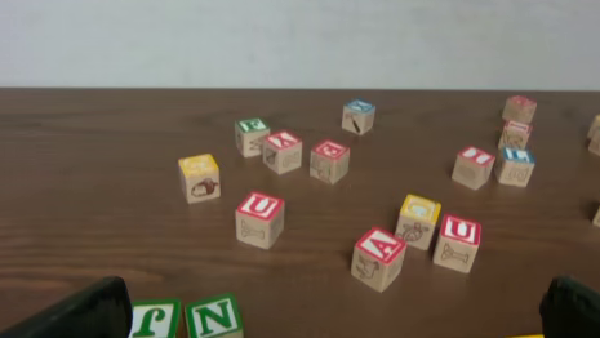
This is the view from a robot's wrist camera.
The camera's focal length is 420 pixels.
Please estimate how far the point at 284,194 lies from the point at 311,158. [centimetres] No need to be exact. 5
Please estimate how far the point at 158,18 lies from the point at 103,330. [centimetres] No need to be exact. 53
Please estimate how far the point at 190,10 lies from the point at 5,111. [centimetres] No need to be exact. 25
Depth comparison between the point at 158,18 and the point at 284,194: which is farther? point at 158,18
Distance of the point at 190,10 from the lens, in centimetres? No need to be exact. 55
